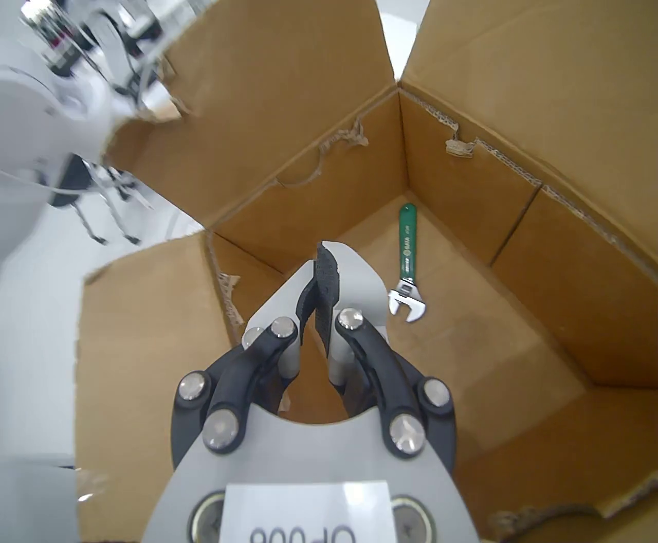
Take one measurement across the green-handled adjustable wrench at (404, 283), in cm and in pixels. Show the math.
True size ≈ 13.7 cm
Endpoints: (398, 216), (408, 321)
Size in the image = √((408 − 398)² + (321 − 216)²) = 105 px
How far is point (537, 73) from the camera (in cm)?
12.2
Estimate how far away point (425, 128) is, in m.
0.215
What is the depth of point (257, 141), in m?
0.214
